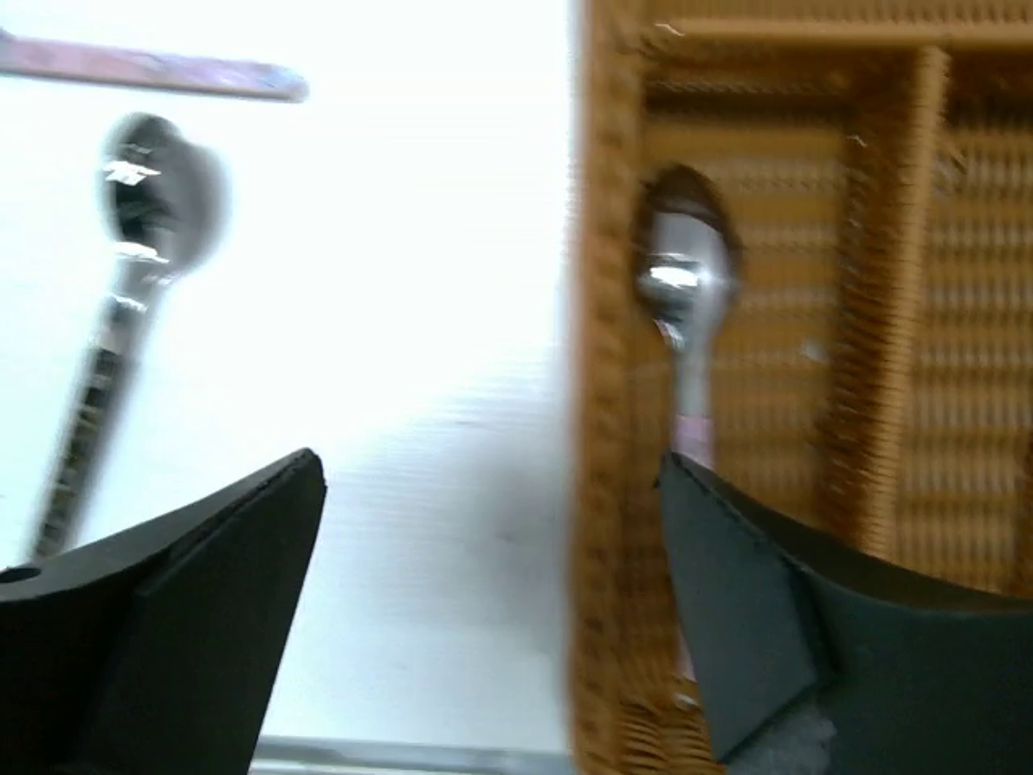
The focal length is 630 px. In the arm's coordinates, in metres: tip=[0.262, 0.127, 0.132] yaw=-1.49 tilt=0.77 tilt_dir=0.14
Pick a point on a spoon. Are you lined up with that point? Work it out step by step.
Spoon: at (155, 186)
Where the gripper would land, going straight down: (517, 402)
Error right in the picture ≈ -0.134 m
Error up in the picture ≈ 0.082 m
Picture right, in the arm's axes = (cos(yaw), sin(yaw)) = (cos(-1.49), sin(-1.49)) = (0.081, -0.997)
Picture up, in the arm's axes = (-sin(yaw), cos(yaw)) = (0.997, 0.081)
Move = error right × picture right + error up × picture up = -0.134 × (0.081, -0.997) + 0.082 × (0.997, 0.081) = (0.071, 0.140) m
Goal = tip + move = (0.262, 0.127) + (0.071, 0.140) = (0.333, 0.267) m
Length of the move = √(0.071² + 0.140²) = 0.157 m
Lined up (within 0.02 m)? 0.157 ≥ 0.02, so no
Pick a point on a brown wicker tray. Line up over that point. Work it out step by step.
Brown wicker tray: at (859, 133)
Where the gripper would land, going straight down: (517, 402)
Error right in the picture ≈ 0.127 m
Error up in the picture ≈ 0.105 m
Picture right, in the arm's axes = (cos(yaw), sin(yaw)) = (cos(-1.49), sin(-1.49)) = (0.081, -0.997)
Picture up, in the arm's axes = (-sin(yaw), cos(yaw)) = (0.997, 0.081)
Move = error right × picture right + error up × picture up = 0.127 × (0.081, -0.997) + 0.105 × (0.997, 0.081) = (0.115, -0.118) m
Goal = tip + move = (0.262, 0.127) + (0.115, -0.118) = (0.377, 0.009) m
Length of the move = √(0.115² + (-0.118)²) = 0.165 m
Lined up to begin with (within 0.02 m)? 0.165 ≥ 0.02, so no
